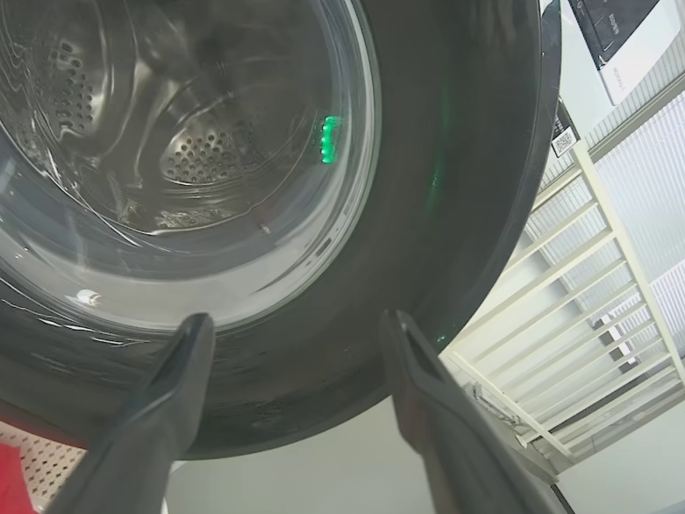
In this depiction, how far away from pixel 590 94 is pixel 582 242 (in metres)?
1.447

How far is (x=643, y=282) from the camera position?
71.49 inches

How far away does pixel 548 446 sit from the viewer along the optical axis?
2.285 m

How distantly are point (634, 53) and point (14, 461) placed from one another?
71.9 centimetres

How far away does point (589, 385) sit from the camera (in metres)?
2.129

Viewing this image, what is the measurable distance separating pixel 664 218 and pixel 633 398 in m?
0.987

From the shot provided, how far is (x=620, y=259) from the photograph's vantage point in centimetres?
175.7

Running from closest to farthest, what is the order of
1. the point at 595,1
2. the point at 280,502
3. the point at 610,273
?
the point at 595,1 → the point at 280,502 → the point at 610,273

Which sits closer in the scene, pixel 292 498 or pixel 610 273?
pixel 292 498

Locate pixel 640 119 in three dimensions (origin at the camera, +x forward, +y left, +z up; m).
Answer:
(1.492, -0.998, 0.460)

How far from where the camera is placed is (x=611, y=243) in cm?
171.6

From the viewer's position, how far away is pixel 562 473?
2.356m

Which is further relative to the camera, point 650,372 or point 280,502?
point 650,372

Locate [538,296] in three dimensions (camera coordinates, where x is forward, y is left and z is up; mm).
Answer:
(1772, -780, -160)

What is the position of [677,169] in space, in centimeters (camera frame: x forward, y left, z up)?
(165.7, -123.9, 32.3)

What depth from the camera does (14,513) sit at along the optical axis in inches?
14.69

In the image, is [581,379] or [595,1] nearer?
[595,1]

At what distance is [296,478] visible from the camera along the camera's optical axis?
0.896 m

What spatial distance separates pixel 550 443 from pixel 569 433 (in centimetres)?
11.0

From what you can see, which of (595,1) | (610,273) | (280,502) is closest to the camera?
(595,1)

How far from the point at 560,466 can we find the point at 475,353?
105.0 cm

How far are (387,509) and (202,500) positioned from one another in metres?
0.558

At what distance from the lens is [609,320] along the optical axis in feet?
6.300
